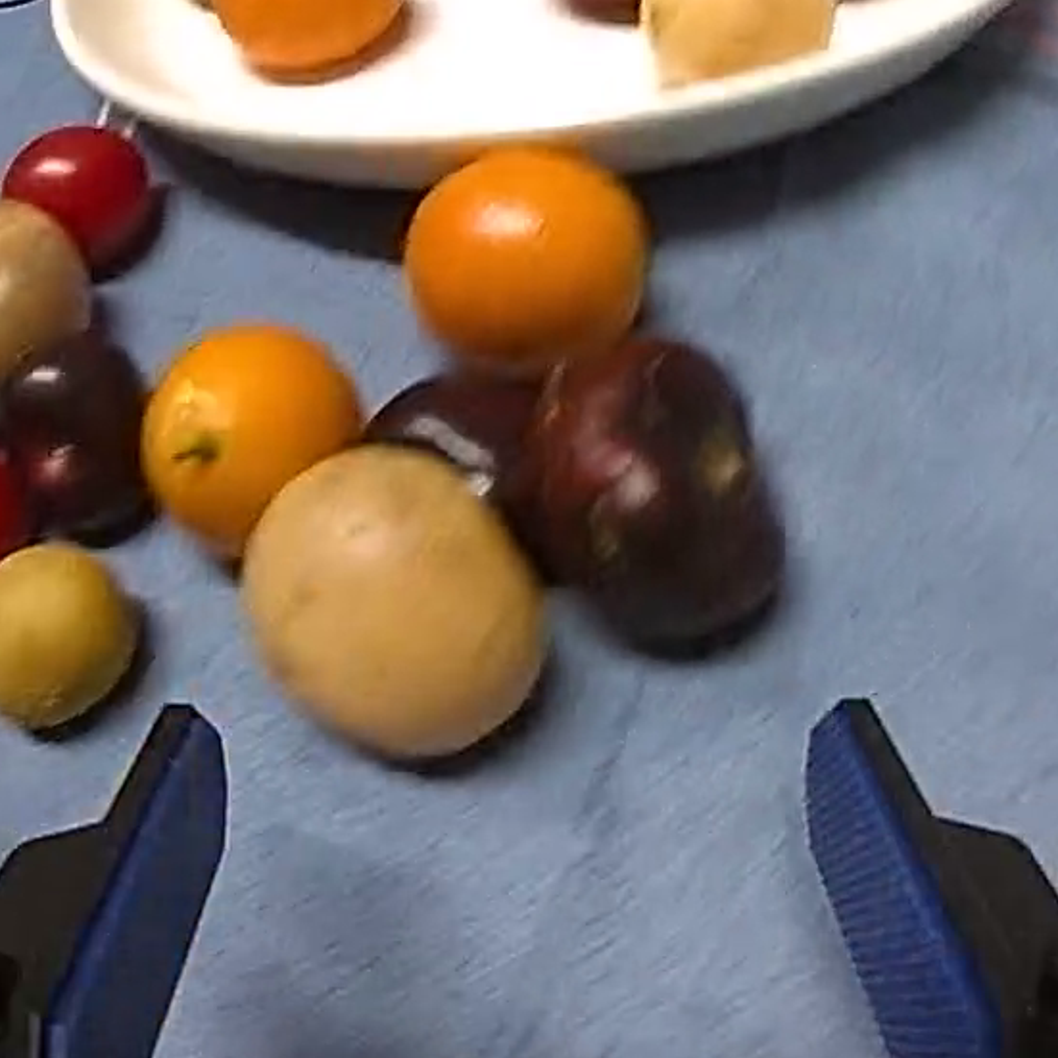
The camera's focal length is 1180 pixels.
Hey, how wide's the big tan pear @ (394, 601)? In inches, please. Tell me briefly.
Around 1.6 in across.
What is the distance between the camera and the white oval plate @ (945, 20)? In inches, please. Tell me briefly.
Approximately 7.8 in.
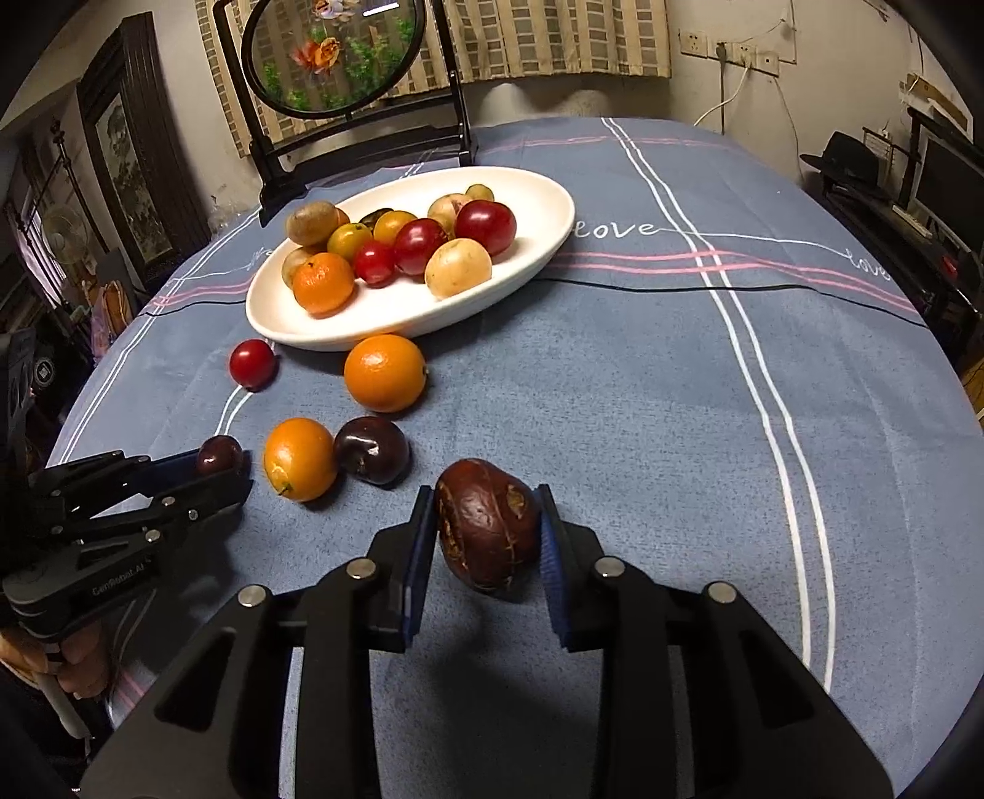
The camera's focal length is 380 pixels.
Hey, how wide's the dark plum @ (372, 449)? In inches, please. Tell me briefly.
Around 1.3 in across.
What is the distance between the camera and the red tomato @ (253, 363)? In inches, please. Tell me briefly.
Approximately 8.0 in.
